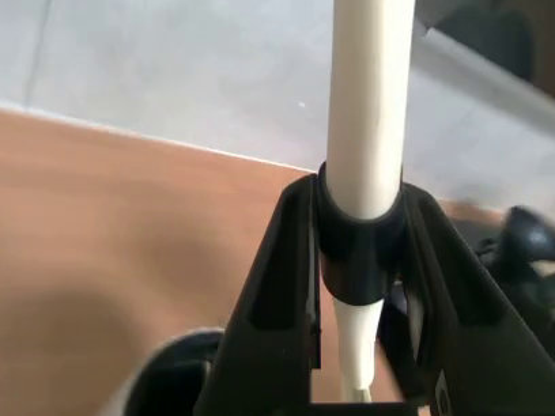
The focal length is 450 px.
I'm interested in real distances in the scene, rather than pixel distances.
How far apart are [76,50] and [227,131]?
273 mm

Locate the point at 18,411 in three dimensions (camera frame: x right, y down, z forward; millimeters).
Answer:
(-236, 187, 422)

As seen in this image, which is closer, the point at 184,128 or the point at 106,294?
the point at 106,294

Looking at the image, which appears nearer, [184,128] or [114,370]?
[114,370]

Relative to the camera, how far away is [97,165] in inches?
25.32

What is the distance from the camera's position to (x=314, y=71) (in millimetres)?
750

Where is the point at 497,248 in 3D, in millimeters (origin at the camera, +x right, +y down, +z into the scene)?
(452, 82, 853)

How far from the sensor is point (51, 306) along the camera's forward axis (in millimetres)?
495

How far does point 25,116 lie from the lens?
0.632 m

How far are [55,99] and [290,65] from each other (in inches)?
14.15

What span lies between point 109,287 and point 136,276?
37 mm

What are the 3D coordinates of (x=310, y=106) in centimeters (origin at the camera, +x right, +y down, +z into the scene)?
(6.5, -18.8, 81.5)

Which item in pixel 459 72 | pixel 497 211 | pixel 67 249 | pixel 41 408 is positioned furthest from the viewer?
pixel 497 211

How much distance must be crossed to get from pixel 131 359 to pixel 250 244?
0.265 metres

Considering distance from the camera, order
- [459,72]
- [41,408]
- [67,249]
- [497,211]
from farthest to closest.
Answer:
[497,211]
[459,72]
[67,249]
[41,408]

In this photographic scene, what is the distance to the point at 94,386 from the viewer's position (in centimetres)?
46.5

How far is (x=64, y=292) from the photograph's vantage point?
0.511 metres

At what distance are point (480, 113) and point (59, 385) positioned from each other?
31.41 inches

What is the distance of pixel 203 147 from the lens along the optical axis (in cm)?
81.1

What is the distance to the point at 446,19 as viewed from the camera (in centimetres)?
53.6

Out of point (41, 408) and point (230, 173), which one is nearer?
point (41, 408)

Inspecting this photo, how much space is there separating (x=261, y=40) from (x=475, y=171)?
608 millimetres

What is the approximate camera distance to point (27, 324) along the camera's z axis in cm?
47.2
